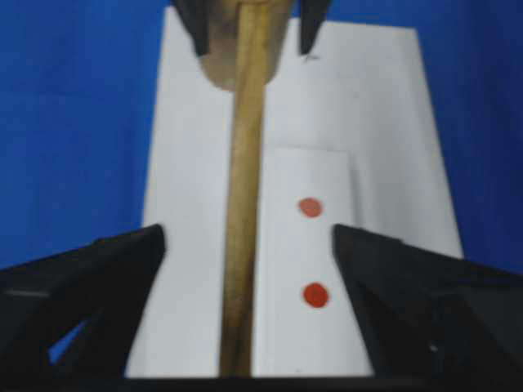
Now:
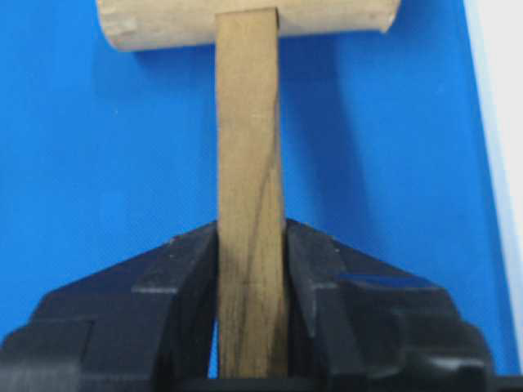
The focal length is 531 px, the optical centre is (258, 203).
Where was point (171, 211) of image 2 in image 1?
out of view
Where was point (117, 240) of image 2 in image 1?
out of view
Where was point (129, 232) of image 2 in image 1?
out of view
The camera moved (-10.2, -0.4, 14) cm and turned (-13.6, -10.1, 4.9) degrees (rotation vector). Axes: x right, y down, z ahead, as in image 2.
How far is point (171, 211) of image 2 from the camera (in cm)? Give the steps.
In image 1: out of view, so can't triangulate
Estimated depth ≈ 20.9 cm
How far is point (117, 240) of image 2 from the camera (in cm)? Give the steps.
In image 1: out of view, so can't triangulate
Estimated depth ≈ 20.9 cm
